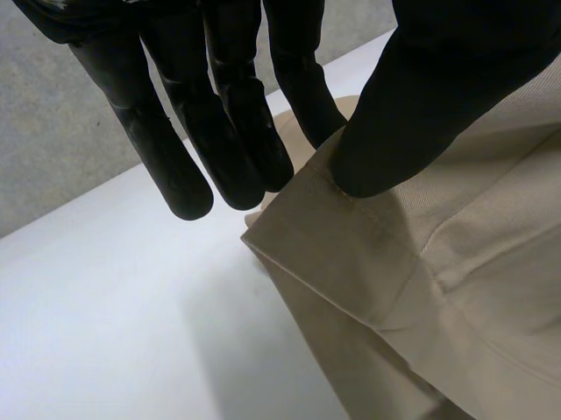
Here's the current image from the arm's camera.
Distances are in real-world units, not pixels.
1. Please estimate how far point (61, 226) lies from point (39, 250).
~6.2cm
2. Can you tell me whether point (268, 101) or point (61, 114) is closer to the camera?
point (61, 114)
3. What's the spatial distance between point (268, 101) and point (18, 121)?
~44.6cm
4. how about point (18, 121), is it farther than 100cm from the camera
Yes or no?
no
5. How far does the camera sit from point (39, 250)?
~52.1cm
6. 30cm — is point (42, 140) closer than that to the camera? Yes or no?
no
